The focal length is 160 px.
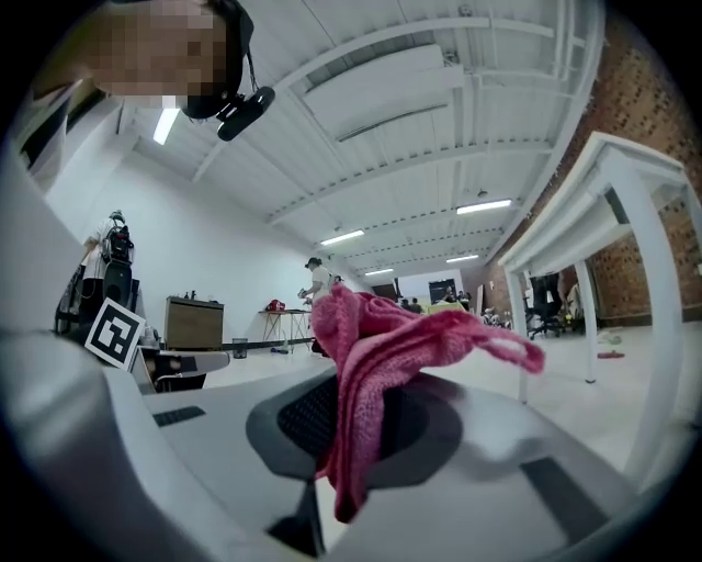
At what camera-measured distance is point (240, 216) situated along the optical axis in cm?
288.1

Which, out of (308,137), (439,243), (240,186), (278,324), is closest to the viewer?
(308,137)

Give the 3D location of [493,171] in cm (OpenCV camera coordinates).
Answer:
(249.4, -199.8, 216.0)

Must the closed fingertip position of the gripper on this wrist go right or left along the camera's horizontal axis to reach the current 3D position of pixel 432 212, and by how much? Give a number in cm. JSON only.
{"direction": "right", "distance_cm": 181.8}

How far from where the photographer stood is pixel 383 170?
2385 millimetres

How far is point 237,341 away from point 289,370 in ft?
3.358

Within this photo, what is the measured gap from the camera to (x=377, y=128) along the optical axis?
175.0 cm

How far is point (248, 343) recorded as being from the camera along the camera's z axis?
8.858ft

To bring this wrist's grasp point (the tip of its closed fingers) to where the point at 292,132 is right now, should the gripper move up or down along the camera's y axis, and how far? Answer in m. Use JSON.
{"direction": "up", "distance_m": 2.082}

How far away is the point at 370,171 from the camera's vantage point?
248.2 cm

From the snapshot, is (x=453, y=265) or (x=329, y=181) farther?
(x=453, y=265)

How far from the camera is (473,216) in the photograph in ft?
11.658

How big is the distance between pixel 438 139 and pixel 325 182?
6.520 feet

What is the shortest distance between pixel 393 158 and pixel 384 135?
1.442ft

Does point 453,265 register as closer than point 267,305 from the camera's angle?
No

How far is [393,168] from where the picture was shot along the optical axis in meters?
2.313

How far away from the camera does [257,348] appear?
2.813 meters

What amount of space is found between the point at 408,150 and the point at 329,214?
7.029 ft

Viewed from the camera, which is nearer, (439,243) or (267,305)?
(267,305)

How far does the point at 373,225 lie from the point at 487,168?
9.177 ft

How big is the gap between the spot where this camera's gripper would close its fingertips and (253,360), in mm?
2471

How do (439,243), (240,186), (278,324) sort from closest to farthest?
(240,186), (278,324), (439,243)

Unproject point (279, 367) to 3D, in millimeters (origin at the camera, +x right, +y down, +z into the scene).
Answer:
(-901, 1006, 1712)

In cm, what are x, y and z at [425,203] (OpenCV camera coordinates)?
(150.4, -169.7, 326.1)

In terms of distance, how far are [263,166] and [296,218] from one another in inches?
60.68

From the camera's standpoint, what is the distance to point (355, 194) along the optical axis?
10.008ft

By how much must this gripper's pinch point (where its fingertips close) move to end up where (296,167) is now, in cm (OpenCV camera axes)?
(-96.9, -193.2, 221.7)
